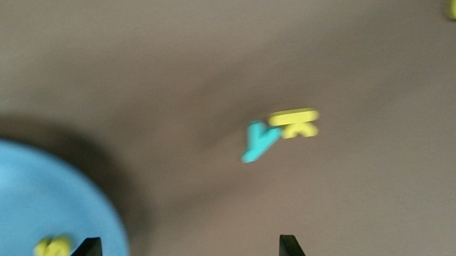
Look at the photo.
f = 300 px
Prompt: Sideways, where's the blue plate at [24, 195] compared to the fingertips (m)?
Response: Left: 0.130 m.

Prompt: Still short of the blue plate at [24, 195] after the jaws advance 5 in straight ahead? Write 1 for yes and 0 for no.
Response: 0

